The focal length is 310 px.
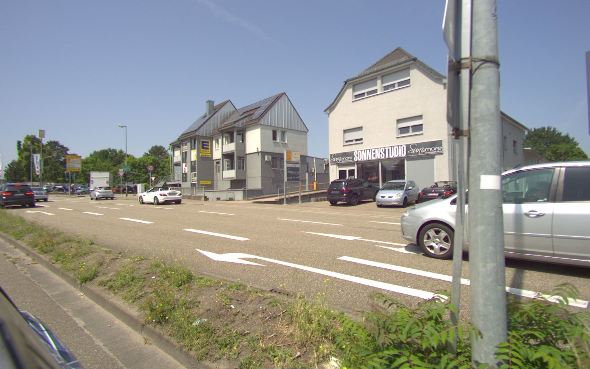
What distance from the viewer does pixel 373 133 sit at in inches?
932

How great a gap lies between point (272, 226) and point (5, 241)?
24.7 feet

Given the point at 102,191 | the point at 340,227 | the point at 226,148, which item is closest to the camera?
the point at 340,227

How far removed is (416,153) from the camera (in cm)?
2110

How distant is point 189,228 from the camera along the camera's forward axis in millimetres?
9849

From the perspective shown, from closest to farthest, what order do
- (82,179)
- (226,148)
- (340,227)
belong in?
1. (340,227)
2. (226,148)
3. (82,179)

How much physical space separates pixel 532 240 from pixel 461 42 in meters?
4.20

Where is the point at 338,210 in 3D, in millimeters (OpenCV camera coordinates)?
(2698, 1466, 17192)

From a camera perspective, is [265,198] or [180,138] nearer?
[265,198]

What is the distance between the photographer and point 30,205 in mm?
22174

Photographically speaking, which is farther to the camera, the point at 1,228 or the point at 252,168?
the point at 252,168

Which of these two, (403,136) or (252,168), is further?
(252,168)

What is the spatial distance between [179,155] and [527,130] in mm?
48449

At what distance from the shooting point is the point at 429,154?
20480mm

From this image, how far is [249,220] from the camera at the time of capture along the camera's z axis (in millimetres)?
11974

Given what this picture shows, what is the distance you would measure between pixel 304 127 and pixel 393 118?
17970mm

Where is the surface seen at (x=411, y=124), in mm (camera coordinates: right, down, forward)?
(8568, -4058, 21609)

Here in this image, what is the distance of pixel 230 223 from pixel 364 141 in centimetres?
1617

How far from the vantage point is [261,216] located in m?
13.2

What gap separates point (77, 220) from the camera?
13.0 m

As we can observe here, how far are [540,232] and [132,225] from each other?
11346 millimetres

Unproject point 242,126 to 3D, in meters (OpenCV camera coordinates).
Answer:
(-5.58, -6.51, 35.96)

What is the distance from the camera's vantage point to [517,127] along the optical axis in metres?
33.8
